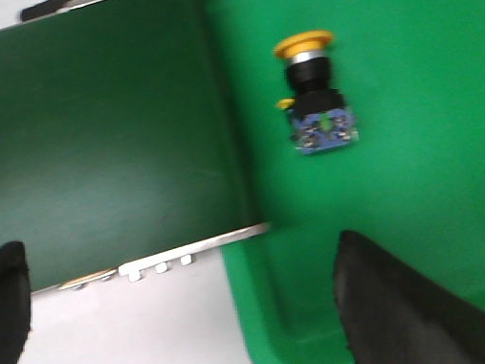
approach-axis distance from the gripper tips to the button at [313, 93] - 194 mm.
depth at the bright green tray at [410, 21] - 336 mm.
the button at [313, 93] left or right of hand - Right.
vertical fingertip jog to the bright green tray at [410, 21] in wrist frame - Up: 34 mm.
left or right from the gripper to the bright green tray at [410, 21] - Right.
